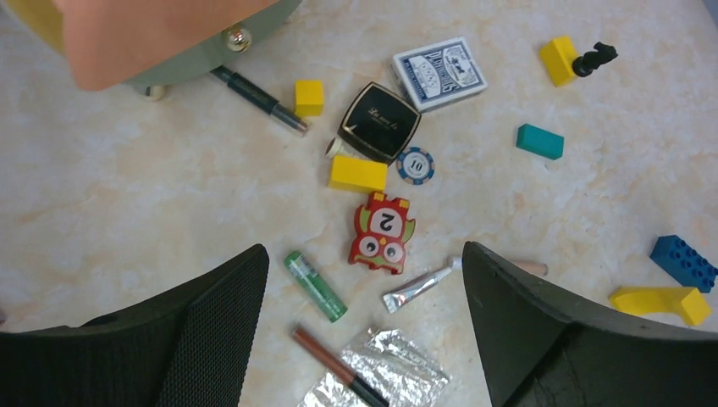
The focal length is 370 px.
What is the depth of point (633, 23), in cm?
49.3
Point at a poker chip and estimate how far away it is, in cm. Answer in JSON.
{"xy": [415, 161], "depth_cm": 37.2}
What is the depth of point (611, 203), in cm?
41.8
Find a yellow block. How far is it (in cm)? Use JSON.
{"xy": [357, 175], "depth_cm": 33.2}
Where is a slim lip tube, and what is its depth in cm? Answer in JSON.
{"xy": [238, 82], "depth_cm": 33.7}
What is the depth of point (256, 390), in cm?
29.8
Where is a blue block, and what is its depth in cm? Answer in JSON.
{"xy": [674, 254], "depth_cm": 39.4}
